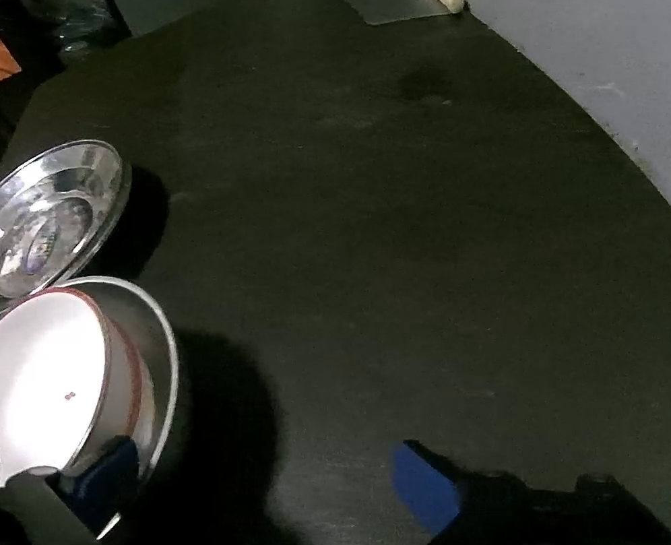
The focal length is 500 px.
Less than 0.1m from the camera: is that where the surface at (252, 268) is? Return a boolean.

false

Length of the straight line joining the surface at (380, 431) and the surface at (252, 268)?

About 11cm apart.

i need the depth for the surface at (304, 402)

20cm or so.

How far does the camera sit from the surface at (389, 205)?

About 26cm.

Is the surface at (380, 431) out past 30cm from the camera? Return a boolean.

false

